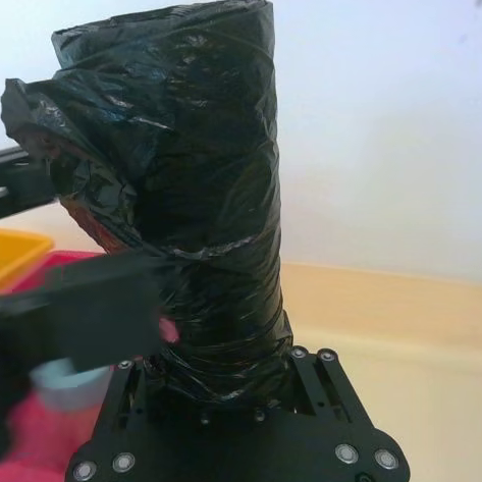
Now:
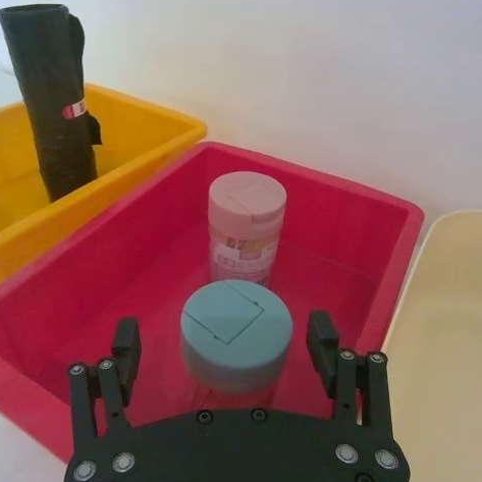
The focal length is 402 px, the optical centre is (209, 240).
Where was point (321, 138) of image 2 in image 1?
hidden
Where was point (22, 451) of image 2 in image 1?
out of view
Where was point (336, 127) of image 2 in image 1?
hidden
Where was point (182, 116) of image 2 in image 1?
[33, 235]
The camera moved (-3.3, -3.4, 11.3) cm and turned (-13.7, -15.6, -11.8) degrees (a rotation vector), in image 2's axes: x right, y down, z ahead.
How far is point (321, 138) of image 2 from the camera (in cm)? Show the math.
In image 1: hidden, so can't triangulate
Depth by eye ~ 36.5 cm
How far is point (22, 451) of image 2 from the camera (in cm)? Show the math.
In image 1: out of view, so can't triangulate
Depth by eye ~ 20.8 cm
